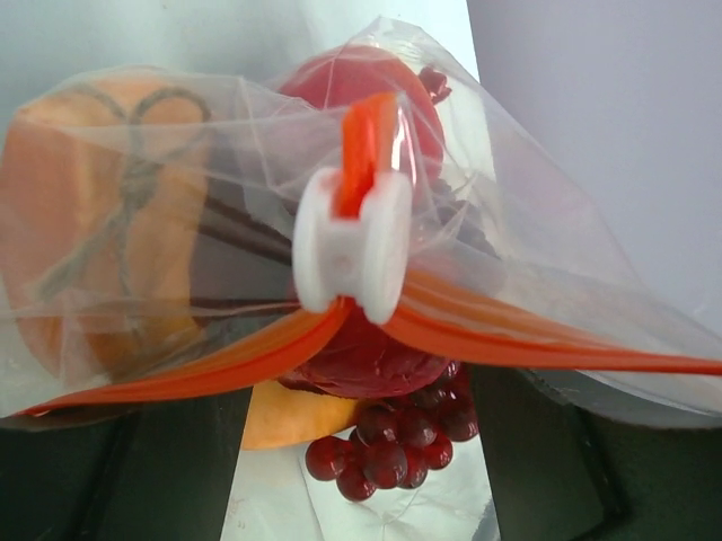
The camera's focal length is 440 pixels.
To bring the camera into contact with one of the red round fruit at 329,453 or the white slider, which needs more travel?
The red round fruit
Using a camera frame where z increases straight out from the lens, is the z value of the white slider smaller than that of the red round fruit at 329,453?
Yes
